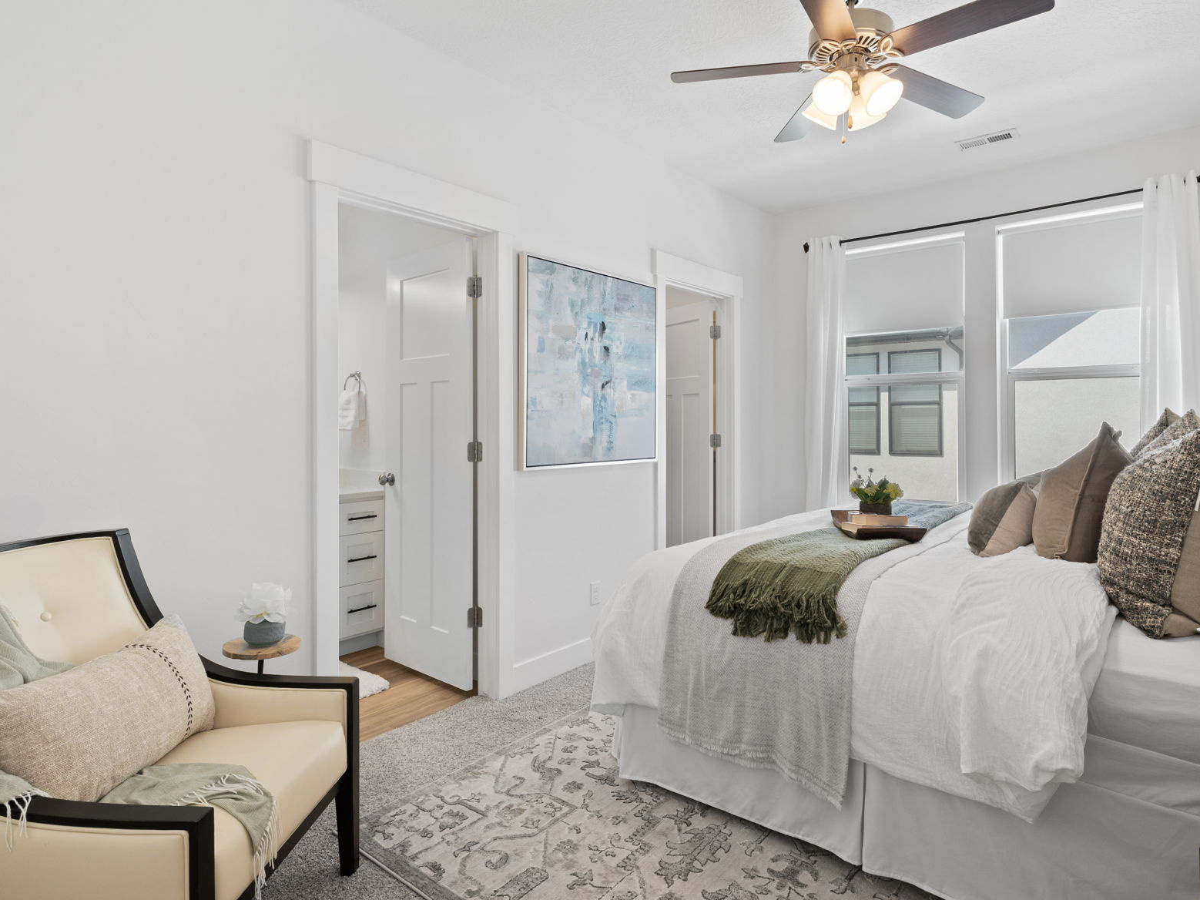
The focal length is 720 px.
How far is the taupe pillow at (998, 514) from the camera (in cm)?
228.9
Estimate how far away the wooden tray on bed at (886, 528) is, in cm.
249.0
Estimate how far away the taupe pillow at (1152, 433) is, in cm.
234.4
